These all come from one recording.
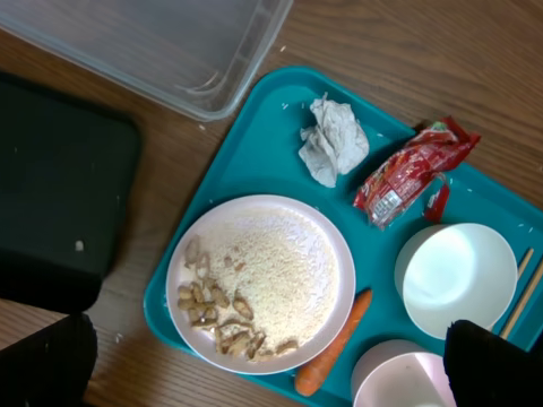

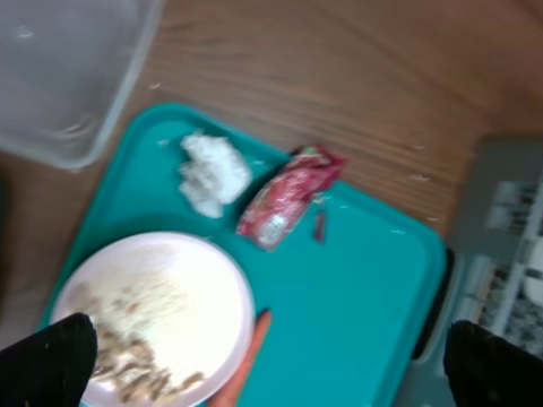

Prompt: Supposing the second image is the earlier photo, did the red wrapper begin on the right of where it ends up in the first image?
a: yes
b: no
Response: b

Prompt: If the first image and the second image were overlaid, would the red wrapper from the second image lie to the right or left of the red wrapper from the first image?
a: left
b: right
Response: a

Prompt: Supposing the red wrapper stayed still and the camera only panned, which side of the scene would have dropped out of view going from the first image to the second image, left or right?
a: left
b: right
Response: a

